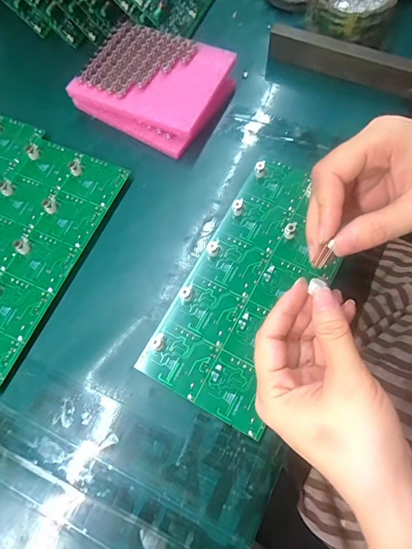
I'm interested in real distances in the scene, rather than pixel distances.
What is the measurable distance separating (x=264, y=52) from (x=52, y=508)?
484mm

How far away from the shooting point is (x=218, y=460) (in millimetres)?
262

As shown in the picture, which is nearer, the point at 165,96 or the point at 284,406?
the point at 284,406

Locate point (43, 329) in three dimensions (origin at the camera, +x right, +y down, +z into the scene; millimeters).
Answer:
(-139, 47, 304)

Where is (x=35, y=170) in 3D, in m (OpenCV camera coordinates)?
(-0.169, -0.103, 0.354)

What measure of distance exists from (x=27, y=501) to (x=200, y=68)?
0.409 m

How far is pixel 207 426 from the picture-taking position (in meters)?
0.271

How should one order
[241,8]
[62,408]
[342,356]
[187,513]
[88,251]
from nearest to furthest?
1. [342,356]
2. [187,513]
3. [62,408]
4. [88,251]
5. [241,8]

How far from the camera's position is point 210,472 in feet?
0.850

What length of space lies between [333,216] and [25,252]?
262 mm

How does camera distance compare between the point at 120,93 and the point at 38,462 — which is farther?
the point at 120,93

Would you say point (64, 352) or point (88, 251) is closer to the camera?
point (64, 352)

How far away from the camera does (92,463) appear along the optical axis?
266mm

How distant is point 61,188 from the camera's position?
346mm

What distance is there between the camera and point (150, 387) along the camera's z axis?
0.283m

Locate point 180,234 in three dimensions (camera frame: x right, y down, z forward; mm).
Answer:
(-24, -38, 334)

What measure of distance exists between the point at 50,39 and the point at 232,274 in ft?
1.236

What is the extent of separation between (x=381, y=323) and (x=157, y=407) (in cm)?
26.4

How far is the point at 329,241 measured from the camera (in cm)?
21.1

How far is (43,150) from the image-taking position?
0.362m

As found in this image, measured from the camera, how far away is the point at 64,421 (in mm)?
277

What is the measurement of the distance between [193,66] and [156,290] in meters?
0.235

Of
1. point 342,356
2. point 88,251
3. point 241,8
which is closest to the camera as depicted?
point 342,356
